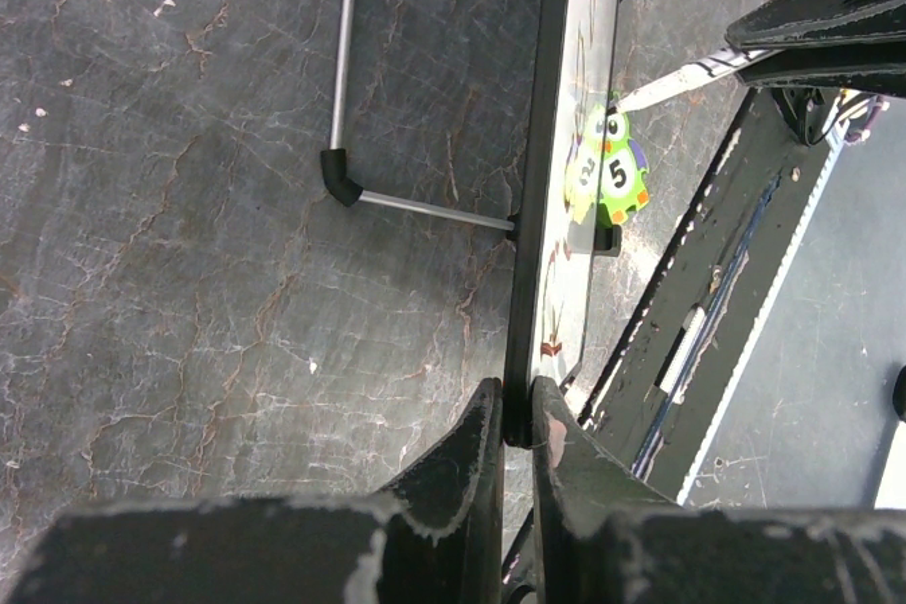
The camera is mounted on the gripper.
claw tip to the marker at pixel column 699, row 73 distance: 6.1 inches
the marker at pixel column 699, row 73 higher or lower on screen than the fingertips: higher
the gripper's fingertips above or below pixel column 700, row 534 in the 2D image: above
